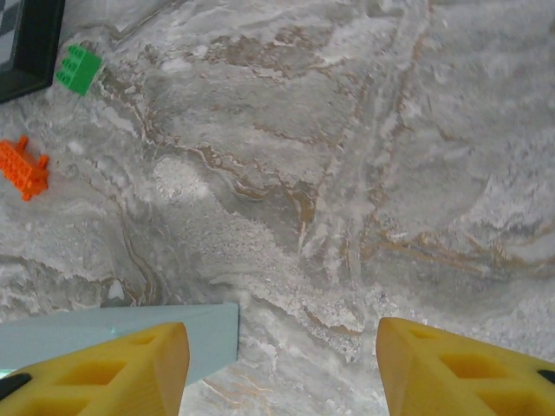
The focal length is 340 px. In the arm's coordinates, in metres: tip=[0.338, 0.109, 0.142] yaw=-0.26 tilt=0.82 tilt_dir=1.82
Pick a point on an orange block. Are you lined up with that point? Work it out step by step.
Orange block: pixel (23, 167)
Spot straight below the gripper: (381, 311)
Offset right in the picture ≈ -0.384 m
Offset up in the picture ≈ 0.159 m
Picture right, in the arm's axes = (cos(yaw), sin(yaw)) = (cos(-0.26), sin(-0.26)) = (0.966, -0.257)
Picture up, in the arm's axes = (-sin(yaw), cos(yaw)) = (0.257, 0.966)
Move = offset right * picture right + offset up * picture up = -0.384 * (0.966, -0.257) + 0.159 * (0.257, 0.966) = (-0.330, 0.252) m
Goal = tip + move = (0.338, 0.109) + (-0.330, 0.252) = (0.008, 0.361) m
Length of the move = sqrt((-0.330)^2 + 0.252^2) = 0.415 m
Lined up (within 0.02 m)? 0.415 >= 0.02, so no
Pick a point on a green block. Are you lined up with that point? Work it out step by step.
Green block: pixel (78, 68)
Spot straight below the gripper: (381, 311)
Offset right in the picture ≈ -0.300 m
Offset up in the picture ≈ 0.259 m
Picture right, in the arm's axes = (cos(yaw), sin(yaw)) = (cos(-0.26), sin(-0.26)) = (0.966, -0.257)
Picture up, in the arm's axes = (-sin(yaw), cos(yaw)) = (0.257, 0.966)
Move = offset right * picture right + offset up * picture up = -0.300 * (0.966, -0.257) + 0.259 * (0.257, 0.966) = (-0.223, 0.327) m
Goal = tip + move = (0.338, 0.109) + (-0.223, 0.327) = (0.115, 0.436) m
Length of the move = sqrt((-0.223)^2 + 0.327^2) = 0.396 m
Lined up (within 0.02 m)? 0.396 >= 0.02, so no
